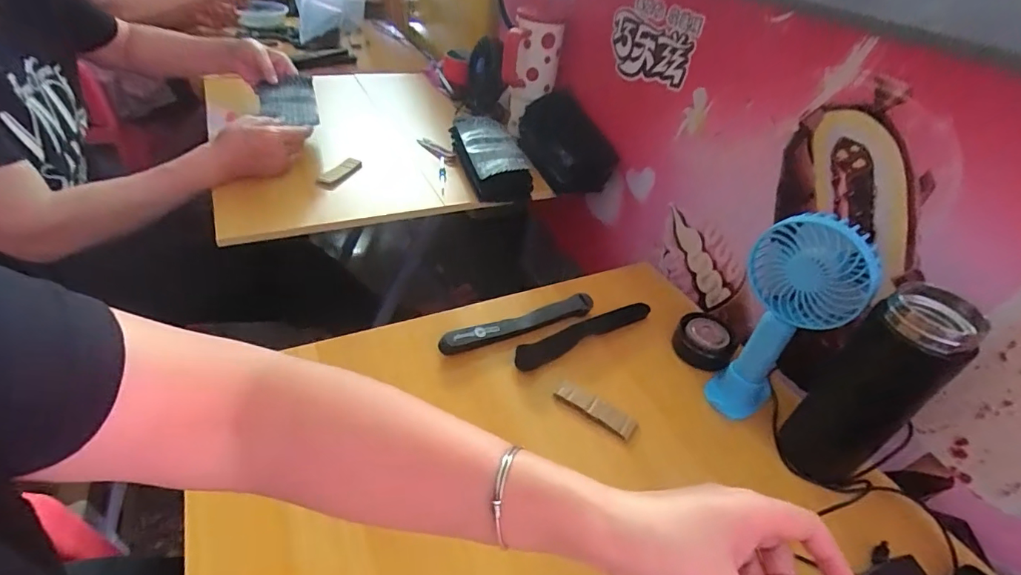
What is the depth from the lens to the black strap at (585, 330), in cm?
56.5
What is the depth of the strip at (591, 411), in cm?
49.0
